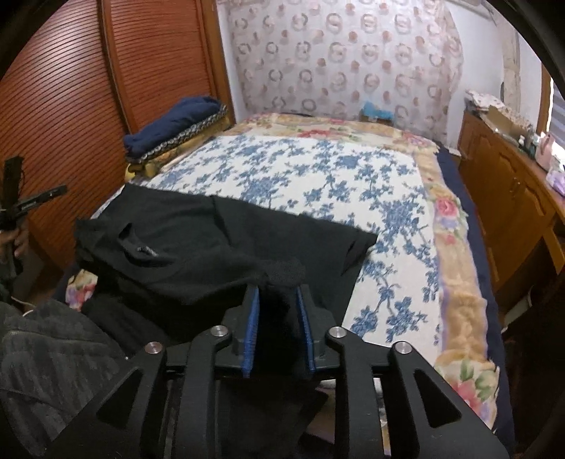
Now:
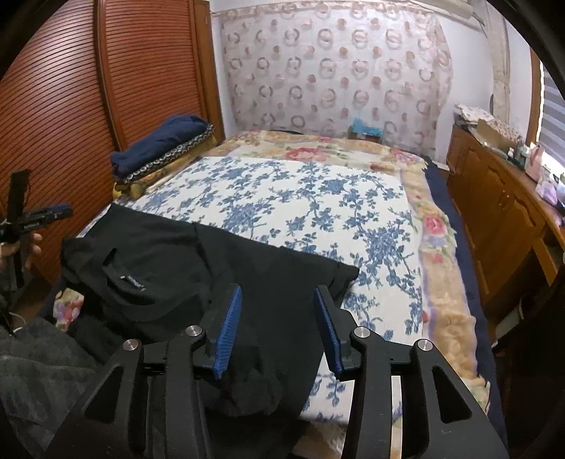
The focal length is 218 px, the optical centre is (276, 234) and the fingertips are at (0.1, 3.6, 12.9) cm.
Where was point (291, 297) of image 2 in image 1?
[312, 261]
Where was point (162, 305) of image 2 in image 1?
[182, 273]
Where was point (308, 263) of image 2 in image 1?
[328, 229]
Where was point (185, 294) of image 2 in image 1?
[204, 261]
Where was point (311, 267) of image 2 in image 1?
[331, 233]
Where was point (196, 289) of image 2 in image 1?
[216, 256]
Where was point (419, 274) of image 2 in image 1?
[434, 245]
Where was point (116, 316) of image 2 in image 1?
[132, 288]
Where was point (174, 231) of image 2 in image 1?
[191, 203]
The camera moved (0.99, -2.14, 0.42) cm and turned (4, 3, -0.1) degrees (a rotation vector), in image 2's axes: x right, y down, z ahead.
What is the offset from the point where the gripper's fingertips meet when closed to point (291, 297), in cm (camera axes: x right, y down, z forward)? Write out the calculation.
In image 1: (312, 261)
Lens distortion: small
With the camera's turn undone = (312, 261) rotated by (-4, -3, 0.1) degrees = (301, 276)
Disparity in y = 276 - 297 = -21 px
Pixels from centre = 276 - 234 = 42 px
Depth = (focal length * move down - pixels from centre * move ahead) / disparity = (218 * (-2.14) - 42 * 0.42) / (-21) = (-466.52 - 17.64) / (-21) = -484.16 / (-21) = 23.1 cm
Right of the camera = (x - centre x) * depth / focal length = (291 - 276) * 23.1 / 218 = 1.6 cm
Down from the camera = (y - centre y) * depth / focal length = (297 - 234) * 23.1 / 218 = 6.7 cm
Offset = (right, down, depth) - fingertips = (1.6, 6.7, 23.1) - (0.1, 3.6, 12.9) = (1.5, 3.1, 10.2) cm
Between the fingers? no
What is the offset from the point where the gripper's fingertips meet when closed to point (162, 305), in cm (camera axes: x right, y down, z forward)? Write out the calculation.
In image 1: (182, 273)
Lens distortion: too large to triangulate
Depth: about 21.2 cm
Right of the camera: about -12.8 cm
Down from the camera: about 8.0 cm
Offset = (right, down, depth) - fingertips = (-12.8, 8.0, 21.2) - (0.1, 3.6, 12.9) = (-12.9, 4.4, 8.3) cm
Between the fingers? no
